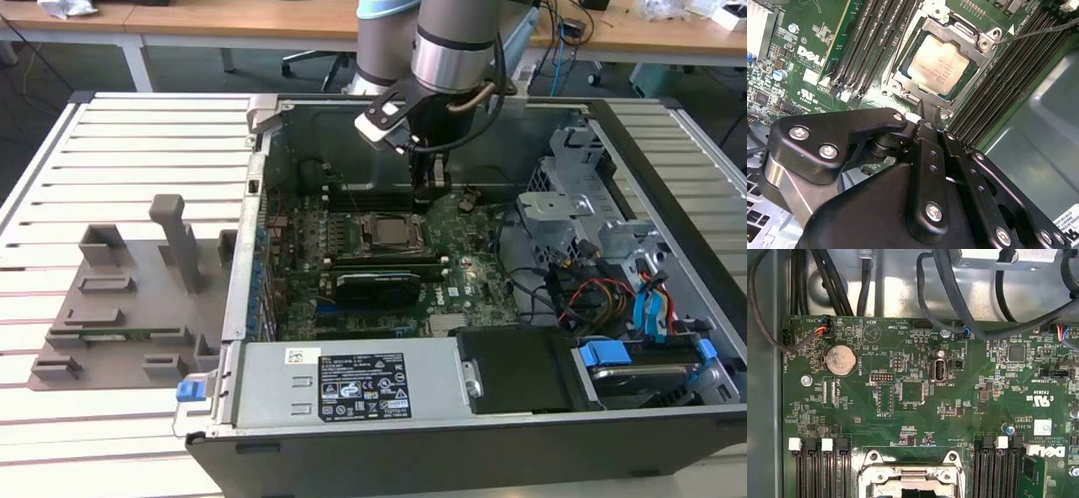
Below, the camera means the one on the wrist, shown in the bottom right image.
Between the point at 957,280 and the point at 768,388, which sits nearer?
the point at 768,388

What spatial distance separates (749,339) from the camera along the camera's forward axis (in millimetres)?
150

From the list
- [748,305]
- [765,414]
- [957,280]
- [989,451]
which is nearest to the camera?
[748,305]

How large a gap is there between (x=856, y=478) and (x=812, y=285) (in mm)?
143

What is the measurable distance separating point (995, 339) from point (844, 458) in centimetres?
13.6

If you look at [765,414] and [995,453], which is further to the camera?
[995,453]

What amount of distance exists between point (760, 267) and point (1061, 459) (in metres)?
0.240

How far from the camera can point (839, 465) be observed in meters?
0.194

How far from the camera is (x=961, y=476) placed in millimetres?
203

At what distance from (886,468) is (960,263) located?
13.7cm

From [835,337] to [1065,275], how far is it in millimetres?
163

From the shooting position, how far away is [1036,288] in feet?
0.735

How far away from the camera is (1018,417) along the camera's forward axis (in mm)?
209

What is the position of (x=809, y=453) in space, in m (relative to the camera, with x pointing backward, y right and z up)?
(-0.182, -0.069, -0.053)

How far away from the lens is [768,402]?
0.176 meters

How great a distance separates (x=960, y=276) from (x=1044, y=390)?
0.105m

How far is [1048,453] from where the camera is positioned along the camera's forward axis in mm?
211

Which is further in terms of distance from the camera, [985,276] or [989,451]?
[985,276]

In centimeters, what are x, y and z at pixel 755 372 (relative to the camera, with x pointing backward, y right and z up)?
(-15.8, -8.9, 0.1)

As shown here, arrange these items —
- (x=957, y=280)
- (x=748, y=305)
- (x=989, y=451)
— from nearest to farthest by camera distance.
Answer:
1. (x=748, y=305)
2. (x=989, y=451)
3. (x=957, y=280)

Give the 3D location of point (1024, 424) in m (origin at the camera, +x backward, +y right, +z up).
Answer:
(-0.209, 0.082, -0.037)

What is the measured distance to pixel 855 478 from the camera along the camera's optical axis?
196 mm

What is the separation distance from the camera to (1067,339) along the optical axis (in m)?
0.212
